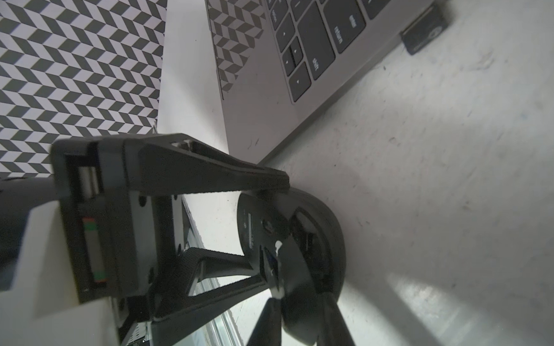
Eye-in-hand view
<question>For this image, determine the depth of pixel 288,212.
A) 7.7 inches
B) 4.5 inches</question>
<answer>B</answer>
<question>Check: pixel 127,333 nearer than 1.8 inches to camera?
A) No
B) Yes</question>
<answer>A</answer>
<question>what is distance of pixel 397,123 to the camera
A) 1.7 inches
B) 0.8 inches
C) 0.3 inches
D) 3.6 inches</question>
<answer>D</answer>
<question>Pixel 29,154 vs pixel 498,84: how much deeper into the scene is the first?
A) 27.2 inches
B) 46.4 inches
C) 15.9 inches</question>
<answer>C</answer>
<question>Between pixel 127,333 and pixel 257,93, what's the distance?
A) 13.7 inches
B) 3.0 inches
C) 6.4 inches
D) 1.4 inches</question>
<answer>C</answer>
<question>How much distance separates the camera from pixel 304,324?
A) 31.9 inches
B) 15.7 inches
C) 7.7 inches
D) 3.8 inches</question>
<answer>D</answer>
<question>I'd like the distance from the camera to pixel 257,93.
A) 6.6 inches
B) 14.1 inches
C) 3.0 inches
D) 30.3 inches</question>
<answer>A</answer>
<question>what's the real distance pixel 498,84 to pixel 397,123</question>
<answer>1.2 inches</answer>
